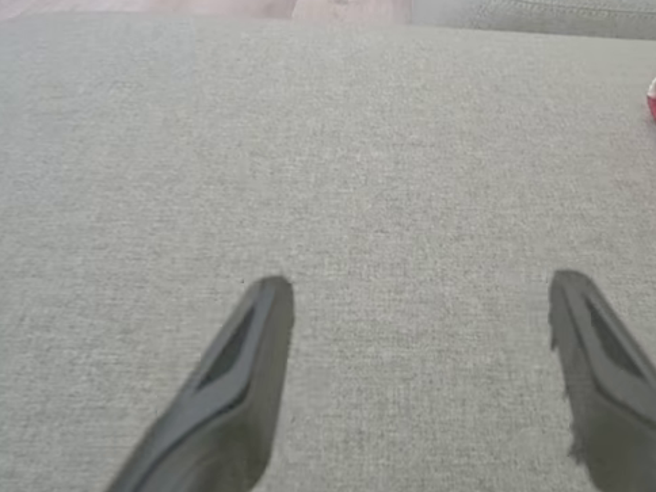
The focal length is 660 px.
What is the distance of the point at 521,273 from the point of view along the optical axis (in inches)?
9.70

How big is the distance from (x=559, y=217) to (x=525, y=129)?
0.240 feet

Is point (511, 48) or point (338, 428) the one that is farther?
point (511, 48)

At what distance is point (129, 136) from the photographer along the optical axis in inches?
13.04

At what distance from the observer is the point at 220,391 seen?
84 mm

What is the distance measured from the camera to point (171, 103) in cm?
35.6

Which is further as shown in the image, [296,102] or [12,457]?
[296,102]

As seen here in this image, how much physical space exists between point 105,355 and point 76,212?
3.17 inches

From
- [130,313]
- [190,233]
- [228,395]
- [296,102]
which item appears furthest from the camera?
[296,102]

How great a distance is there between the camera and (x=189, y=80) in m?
0.379

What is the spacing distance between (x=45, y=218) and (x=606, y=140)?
257 mm

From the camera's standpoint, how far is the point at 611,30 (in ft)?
2.124

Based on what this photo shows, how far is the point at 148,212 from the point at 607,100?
0.814 feet

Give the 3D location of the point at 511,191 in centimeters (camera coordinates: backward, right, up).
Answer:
(-28.5, 8.1, 2.4)

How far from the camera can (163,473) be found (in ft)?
0.242

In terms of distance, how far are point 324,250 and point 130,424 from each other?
0.306 ft

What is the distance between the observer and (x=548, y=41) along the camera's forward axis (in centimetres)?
43.7

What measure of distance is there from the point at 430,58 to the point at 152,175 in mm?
193

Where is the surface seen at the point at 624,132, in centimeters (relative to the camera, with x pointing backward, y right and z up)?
(-32.3, 15.2, 5.9)

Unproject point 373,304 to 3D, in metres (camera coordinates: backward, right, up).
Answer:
(-0.238, 0.017, -0.021)

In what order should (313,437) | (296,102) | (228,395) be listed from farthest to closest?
(296,102) > (313,437) > (228,395)

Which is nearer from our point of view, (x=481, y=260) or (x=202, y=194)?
(x=481, y=260)

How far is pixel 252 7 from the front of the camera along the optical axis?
5.091 feet
